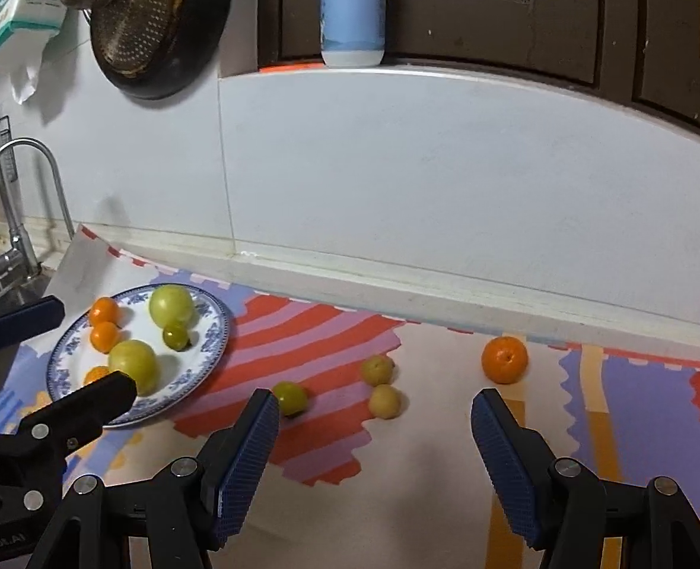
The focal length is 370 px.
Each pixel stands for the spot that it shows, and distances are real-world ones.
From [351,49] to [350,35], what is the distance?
0.014 m

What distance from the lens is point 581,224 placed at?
276 millimetres

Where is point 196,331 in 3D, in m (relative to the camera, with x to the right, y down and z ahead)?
(-0.163, 0.048, 0.360)

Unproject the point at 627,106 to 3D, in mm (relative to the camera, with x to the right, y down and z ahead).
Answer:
(269, -181, 252)

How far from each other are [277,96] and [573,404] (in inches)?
15.53

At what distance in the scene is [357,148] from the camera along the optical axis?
31.4cm

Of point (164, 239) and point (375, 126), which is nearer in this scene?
point (375, 126)

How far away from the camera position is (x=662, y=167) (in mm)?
218

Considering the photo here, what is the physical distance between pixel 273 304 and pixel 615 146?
0.373 m

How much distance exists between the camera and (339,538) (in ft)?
0.628

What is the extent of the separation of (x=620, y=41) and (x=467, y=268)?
0.292 m

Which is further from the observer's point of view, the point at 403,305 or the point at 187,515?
the point at 403,305

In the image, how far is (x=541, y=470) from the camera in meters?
0.070

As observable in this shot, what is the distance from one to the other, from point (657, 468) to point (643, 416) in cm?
6.0

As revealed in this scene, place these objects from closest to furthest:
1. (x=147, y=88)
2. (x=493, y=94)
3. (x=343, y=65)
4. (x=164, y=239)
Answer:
(x=493, y=94)
(x=343, y=65)
(x=147, y=88)
(x=164, y=239)

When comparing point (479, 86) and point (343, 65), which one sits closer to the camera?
point (479, 86)

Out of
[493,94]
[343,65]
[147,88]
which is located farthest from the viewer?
[147,88]

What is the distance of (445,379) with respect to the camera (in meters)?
0.309

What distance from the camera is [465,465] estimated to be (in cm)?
23.4

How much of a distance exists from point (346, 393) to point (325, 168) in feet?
0.673

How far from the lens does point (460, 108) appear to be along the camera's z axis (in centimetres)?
26.5

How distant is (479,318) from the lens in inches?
13.46

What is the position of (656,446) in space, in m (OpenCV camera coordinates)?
(0.269, 0.143, 0.214)
